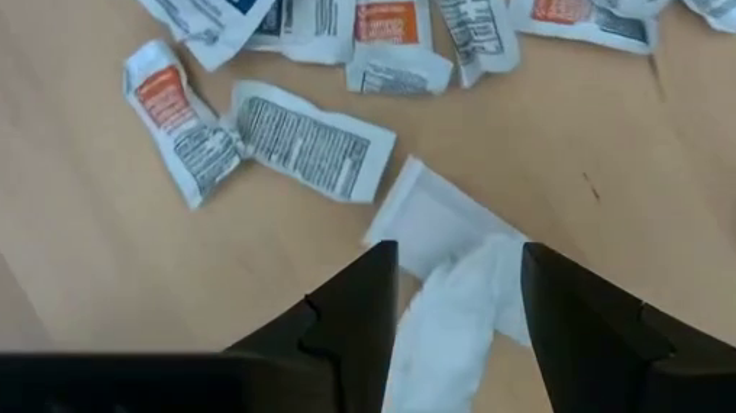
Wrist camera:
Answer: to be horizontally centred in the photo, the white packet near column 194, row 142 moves right.
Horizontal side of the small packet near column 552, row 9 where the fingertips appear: left
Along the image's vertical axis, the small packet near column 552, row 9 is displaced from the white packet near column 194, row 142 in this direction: up.
